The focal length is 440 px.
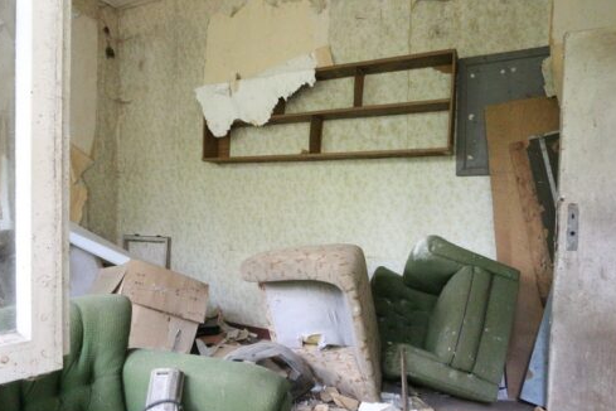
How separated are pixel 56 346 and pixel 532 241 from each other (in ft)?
8.31

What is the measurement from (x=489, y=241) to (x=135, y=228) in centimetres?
299

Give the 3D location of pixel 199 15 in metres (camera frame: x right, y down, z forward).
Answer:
(-0.93, -1.59, 3.75)

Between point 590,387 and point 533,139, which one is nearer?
point 590,387

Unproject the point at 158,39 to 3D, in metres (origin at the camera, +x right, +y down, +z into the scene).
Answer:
(-1.35, -1.48, 3.93)

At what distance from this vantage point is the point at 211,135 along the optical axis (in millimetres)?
3612

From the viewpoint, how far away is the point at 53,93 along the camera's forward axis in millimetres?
735

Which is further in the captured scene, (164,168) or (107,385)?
(164,168)

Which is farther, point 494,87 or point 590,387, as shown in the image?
point 494,87

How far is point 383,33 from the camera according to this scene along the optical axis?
3102mm

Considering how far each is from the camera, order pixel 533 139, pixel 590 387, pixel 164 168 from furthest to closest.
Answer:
pixel 164 168
pixel 533 139
pixel 590 387

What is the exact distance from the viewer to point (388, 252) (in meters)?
3.03

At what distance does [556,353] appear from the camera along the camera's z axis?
215cm

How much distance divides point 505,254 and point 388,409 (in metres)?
1.19

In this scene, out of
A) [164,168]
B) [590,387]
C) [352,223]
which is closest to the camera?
[590,387]

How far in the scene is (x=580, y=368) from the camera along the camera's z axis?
210 centimetres

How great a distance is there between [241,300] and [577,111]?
2.51 metres

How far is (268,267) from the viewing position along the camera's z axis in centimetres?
214

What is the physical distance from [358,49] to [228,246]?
178 centimetres

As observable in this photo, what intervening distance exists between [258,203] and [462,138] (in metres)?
1.53

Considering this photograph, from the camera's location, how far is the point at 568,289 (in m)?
2.14

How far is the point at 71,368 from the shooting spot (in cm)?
126

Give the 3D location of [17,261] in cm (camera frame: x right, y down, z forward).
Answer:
(-50, 10, 72)
